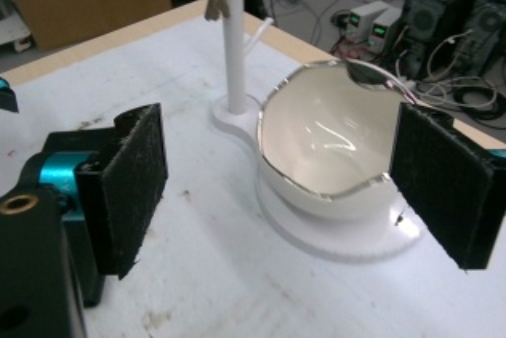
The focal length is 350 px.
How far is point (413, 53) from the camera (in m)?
1.466
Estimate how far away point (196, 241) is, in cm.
30.2
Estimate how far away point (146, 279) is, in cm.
27.9
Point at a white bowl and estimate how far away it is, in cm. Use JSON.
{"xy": [327, 119], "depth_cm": 32.9}
